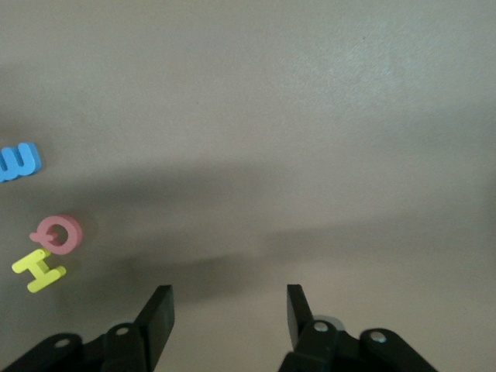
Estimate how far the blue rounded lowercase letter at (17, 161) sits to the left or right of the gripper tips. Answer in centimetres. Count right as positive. -16.7
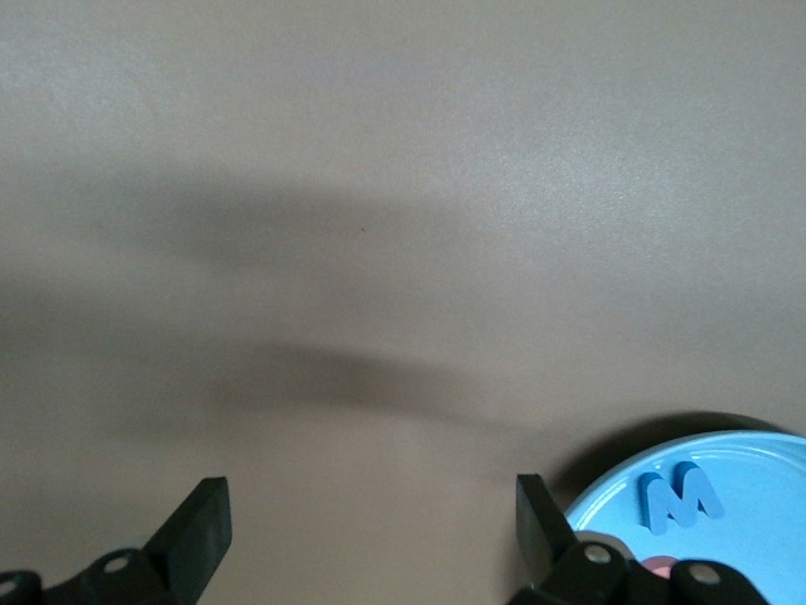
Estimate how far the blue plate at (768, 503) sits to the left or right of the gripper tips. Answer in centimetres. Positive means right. 20.0
